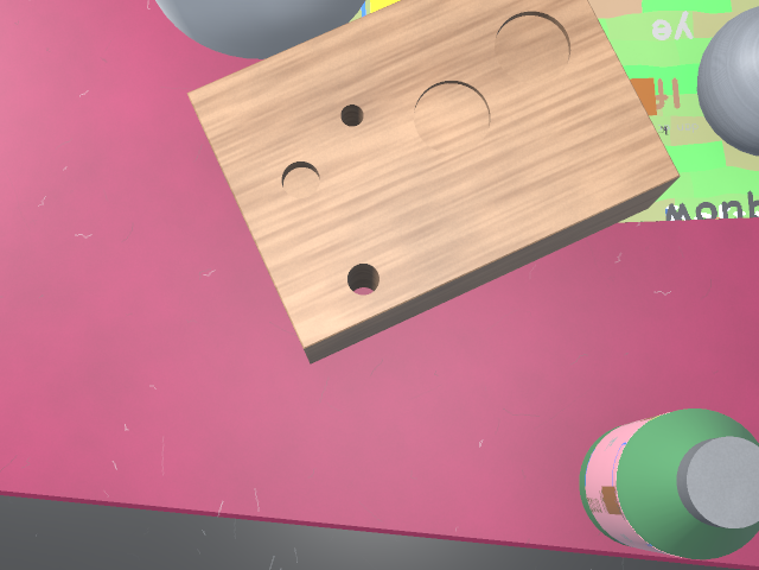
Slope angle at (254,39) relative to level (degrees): 86
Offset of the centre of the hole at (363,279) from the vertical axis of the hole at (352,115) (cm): 7
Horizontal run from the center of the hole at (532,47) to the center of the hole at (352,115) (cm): 8
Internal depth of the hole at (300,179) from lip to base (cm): 1
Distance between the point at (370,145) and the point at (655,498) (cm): 18
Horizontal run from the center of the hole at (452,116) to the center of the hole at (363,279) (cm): 8
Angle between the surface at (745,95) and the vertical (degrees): 40
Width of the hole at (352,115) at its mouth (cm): 1
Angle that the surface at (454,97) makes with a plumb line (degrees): 90
